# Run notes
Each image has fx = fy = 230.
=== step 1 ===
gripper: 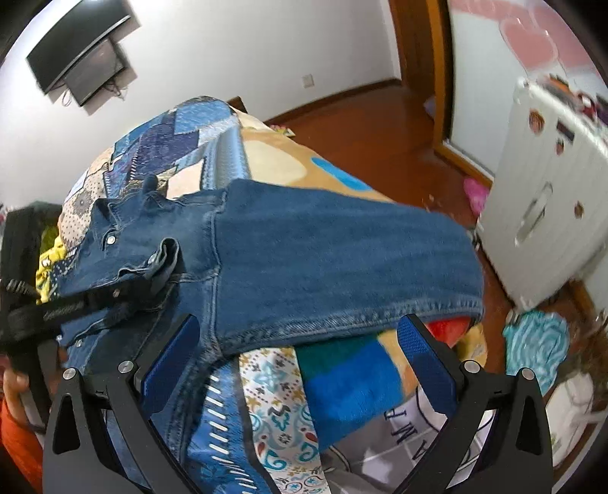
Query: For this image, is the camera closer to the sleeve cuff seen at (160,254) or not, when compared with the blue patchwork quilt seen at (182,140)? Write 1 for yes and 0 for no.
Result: 1
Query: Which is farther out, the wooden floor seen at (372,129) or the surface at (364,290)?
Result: wooden floor seen at (372,129)
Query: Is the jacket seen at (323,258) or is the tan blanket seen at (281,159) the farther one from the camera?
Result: tan blanket
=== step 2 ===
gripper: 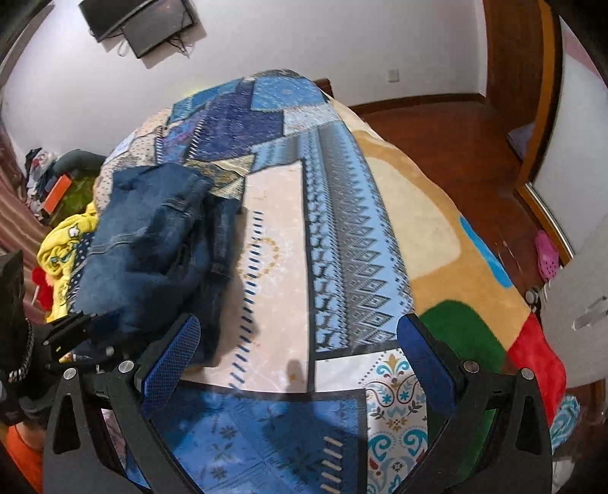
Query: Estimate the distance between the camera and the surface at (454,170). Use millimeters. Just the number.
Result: 915
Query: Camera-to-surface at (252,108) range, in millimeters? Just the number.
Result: 516
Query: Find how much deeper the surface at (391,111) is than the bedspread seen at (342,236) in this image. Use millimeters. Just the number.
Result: 1106
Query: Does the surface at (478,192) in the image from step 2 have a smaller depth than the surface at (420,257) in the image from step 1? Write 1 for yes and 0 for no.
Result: 0
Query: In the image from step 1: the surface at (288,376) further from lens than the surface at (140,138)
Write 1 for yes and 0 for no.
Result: 0
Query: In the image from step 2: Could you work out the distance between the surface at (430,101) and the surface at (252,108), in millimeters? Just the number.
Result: 1560
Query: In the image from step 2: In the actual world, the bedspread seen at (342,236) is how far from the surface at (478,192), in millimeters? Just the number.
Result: 1018
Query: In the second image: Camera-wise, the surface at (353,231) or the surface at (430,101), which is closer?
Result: surface at (353,231)
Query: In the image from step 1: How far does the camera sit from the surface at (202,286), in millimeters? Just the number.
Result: 216
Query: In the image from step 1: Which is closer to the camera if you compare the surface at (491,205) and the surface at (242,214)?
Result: surface at (242,214)
